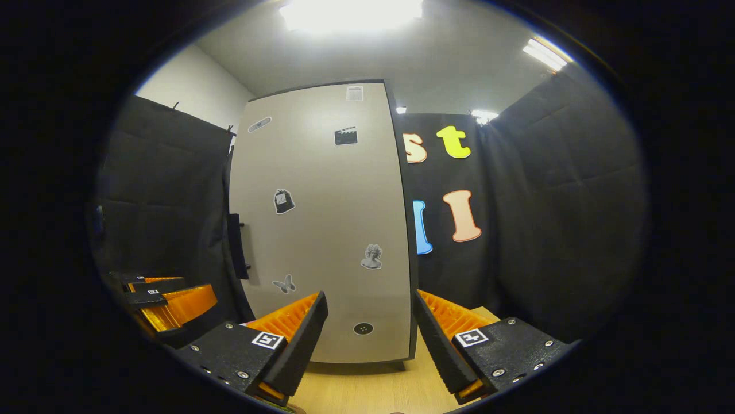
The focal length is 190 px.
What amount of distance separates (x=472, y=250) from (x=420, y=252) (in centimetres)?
27.2

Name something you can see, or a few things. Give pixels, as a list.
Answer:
- light wooden table [367,391]

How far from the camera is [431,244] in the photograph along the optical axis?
0.785 metres

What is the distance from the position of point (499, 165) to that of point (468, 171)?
191mm

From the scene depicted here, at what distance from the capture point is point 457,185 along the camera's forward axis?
84.2cm

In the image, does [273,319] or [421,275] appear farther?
[421,275]

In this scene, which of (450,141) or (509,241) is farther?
(450,141)

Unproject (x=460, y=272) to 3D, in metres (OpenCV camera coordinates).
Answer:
(0.433, 0.327, 0.746)

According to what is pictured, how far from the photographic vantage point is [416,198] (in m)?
0.840

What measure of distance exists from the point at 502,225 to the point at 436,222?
366mm

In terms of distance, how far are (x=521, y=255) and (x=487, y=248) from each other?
195mm

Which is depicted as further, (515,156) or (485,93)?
(485,93)

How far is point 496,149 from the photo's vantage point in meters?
0.787

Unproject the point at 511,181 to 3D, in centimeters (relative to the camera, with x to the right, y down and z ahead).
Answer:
(72.4, -17.3, 71.2)

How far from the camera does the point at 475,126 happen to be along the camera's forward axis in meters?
0.911

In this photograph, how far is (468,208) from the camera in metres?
0.810

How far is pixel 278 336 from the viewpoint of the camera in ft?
0.211

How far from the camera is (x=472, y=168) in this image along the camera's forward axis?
854mm
